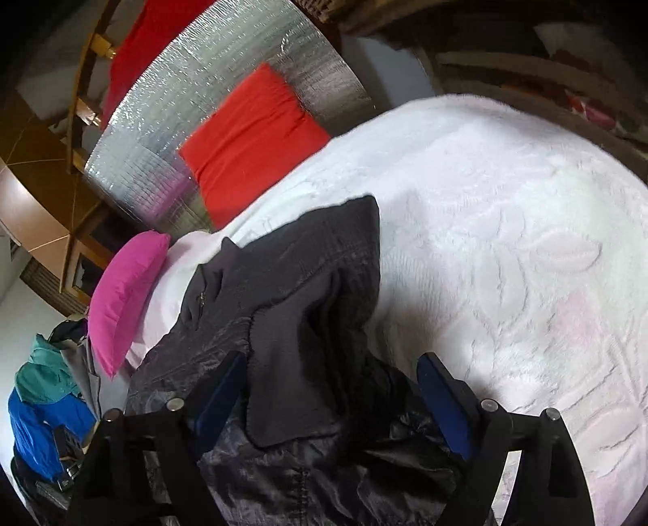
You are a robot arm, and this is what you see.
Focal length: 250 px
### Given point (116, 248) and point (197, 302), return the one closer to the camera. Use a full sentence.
Of point (197, 302) and point (116, 248), the one nearer the lens is point (197, 302).

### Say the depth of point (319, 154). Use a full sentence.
Point (319, 154) lies at roughly 45.7 cm from the camera.

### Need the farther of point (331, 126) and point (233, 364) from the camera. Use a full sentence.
Comparing how far point (331, 126) and point (233, 364) are from the camera, the farther is point (331, 126).

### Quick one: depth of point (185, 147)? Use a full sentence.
Along the camera's viewing axis, point (185, 147) is 61.8 cm out.

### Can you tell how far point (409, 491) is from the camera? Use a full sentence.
The distance from the camera to point (409, 491) is 8.5 cm.

